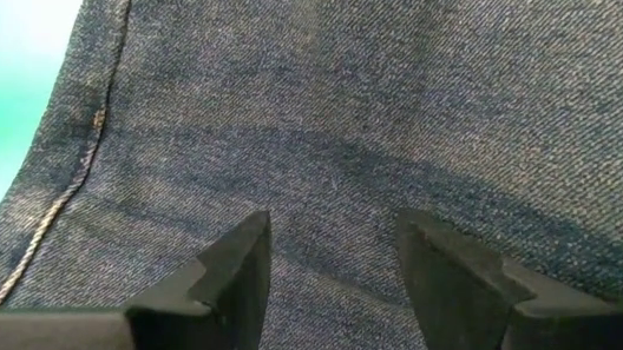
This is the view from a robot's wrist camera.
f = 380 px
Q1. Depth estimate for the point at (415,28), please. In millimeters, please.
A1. Around 111 millimeters.

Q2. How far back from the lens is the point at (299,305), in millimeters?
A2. The depth is 118 millimeters.

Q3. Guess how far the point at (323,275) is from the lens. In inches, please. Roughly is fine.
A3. About 5 inches from the camera.

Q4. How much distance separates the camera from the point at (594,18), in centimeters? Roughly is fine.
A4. 10 centimeters or so.

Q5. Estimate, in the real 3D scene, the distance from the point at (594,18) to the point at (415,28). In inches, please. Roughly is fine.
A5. Just about 2 inches.

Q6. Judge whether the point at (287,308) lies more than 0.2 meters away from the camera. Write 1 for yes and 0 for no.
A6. 0

